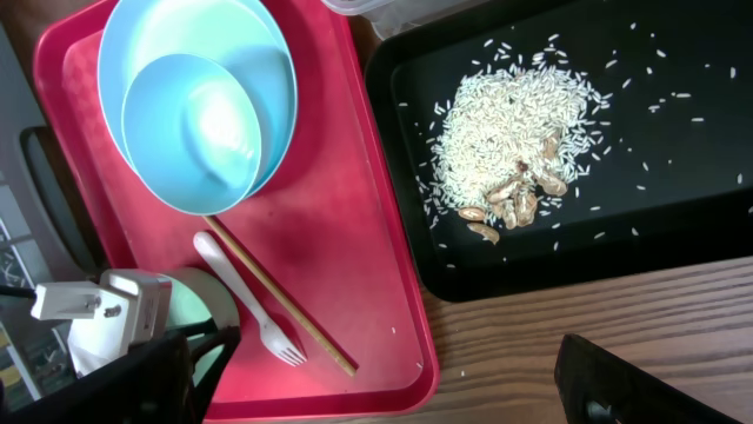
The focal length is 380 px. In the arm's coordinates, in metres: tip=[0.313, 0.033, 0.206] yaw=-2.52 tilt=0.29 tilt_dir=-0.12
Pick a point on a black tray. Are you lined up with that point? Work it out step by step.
Black tray: pixel (688, 217)
Spot straight below the gripper: (433, 194)
Error right in the image ≈ 0.175 m
Error up in the image ≈ -0.007 m
Image right, in the arm's axes = (cos(yaw), sin(yaw)) = (cos(-2.52), sin(-2.52)) = (-0.813, -0.582)
Image up, in the arm's axes = (-sin(yaw), cos(yaw)) = (0.582, -0.813)
Move = error right × image right + error up × image up = 0.175 × (-0.813, -0.582) + (-0.007) × (0.582, -0.813) = (-0.146, -0.096) m
Target = tip + move = (0.313, 0.033) + (-0.146, -0.096) = (0.167, -0.063) m
Length of the move = √((-0.146)² + (-0.096)²) = 0.175 m
Lined up (within 0.02 m)? 0.175 ≥ 0.02, so no
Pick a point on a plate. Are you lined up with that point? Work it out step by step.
Plate: pixel (220, 30)
Spot straight below the gripper: (433, 194)
Error right in the image ≈ -0.173 m
Error up in the image ≈ 0.126 m
Image right, in the arm's axes = (cos(yaw), sin(yaw)) = (cos(-2.52), sin(-2.52)) = (-0.813, -0.582)
Image up, in the arm's axes = (-sin(yaw), cos(yaw)) = (0.582, -0.813)
Move = error right × image right + error up × image up = -0.173 × (-0.813, -0.582) + 0.126 × (0.582, -0.813) = (0.214, -0.002) m
Target = tip + move = (0.313, 0.033) + (0.214, -0.002) = (0.527, 0.031) m
Length of the move = √(0.214² + (-0.002)²) = 0.214 m
Lined up (within 0.02 m)? 0.214 ≥ 0.02, so no
